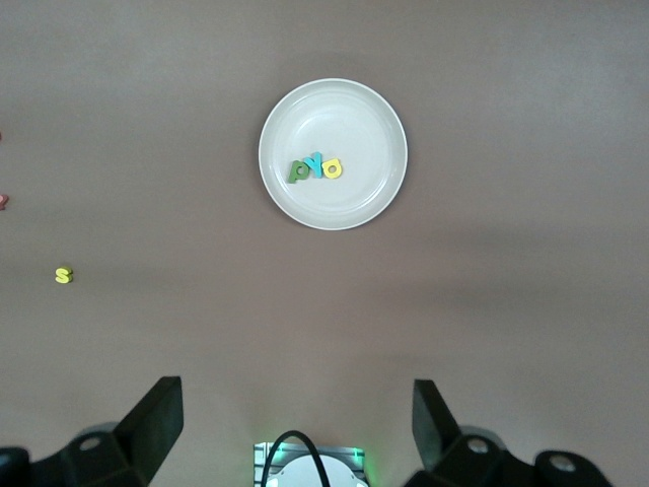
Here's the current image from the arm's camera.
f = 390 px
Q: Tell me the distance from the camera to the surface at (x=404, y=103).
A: 52.4 cm
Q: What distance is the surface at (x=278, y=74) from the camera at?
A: 51.5 cm
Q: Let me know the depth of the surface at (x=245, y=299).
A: 61.1 cm
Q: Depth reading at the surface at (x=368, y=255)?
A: 58.6 cm
